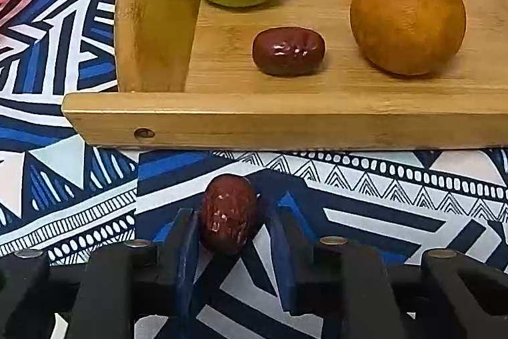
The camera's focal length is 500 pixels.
<question>Would a 0.4 inches slot accommodate the red date widthwise? Yes or no?</question>
<answer>no</answer>
<question>What's the distance to the wooden tray from the camera position? Answer in a sentence.</question>
<answer>That's 7.2 inches.</answer>
